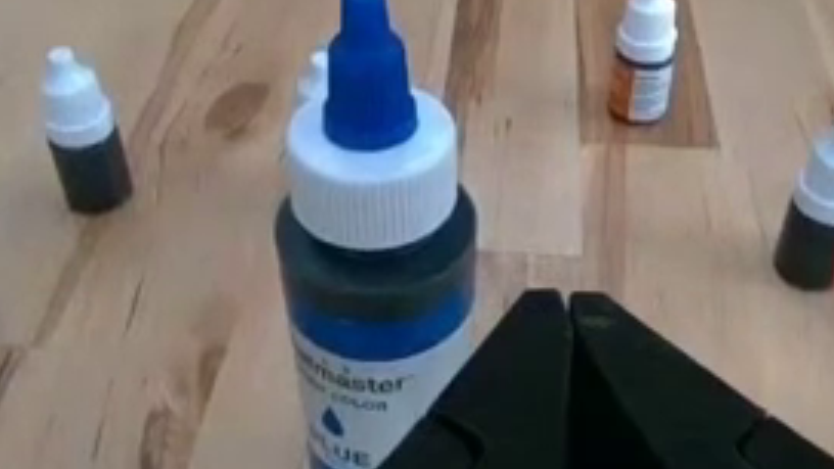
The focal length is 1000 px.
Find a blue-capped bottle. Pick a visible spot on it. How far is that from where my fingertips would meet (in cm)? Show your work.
Where the fingertips would meet: at (576, 331), depth ~ 10.9 cm
Blue-capped bottle: at (378, 216), depth ~ 15.3 cm
Ahead = object depth - fingertip depth = 15.3 - 10.9 = 4.4 cm
Right of the fingertips ~ -2.6 cm
Down from the fingertips ~ -1.0 cm
Total distance = sqrt(ahead**2 + right**2 + down**2) = sqrt(4.4**2 + (-2.6)**2 + (-1.0)**2) = 5.2 cm
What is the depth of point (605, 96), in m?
0.330
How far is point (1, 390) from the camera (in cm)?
24.1
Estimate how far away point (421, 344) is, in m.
0.167
